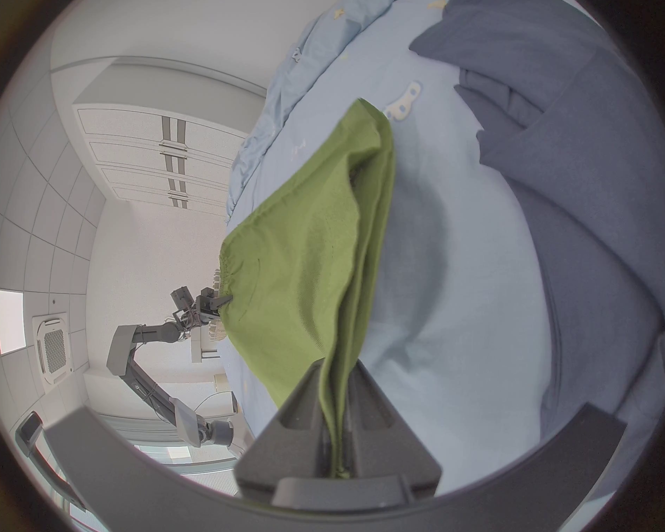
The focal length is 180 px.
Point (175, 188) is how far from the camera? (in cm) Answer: About 148.3 cm.
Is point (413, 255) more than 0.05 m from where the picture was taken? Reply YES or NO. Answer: YES.
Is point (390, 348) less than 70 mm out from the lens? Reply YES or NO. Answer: NO.
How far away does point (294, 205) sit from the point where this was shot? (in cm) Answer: About 22.7 cm.
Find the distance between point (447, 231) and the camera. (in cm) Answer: About 10.2 cm.
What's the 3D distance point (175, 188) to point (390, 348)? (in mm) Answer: About 2402 mm.
